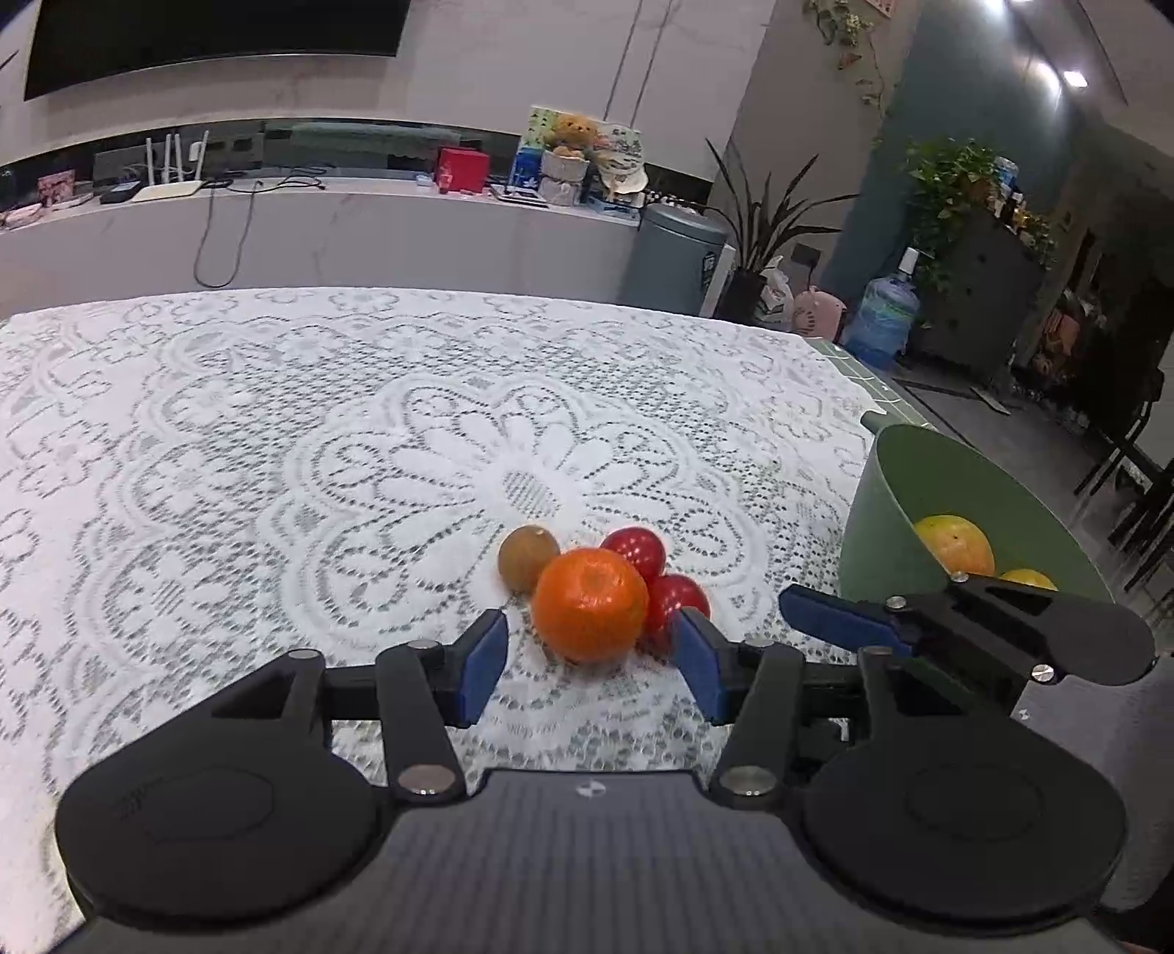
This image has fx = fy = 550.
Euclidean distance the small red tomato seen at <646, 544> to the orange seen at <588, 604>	2 inches.
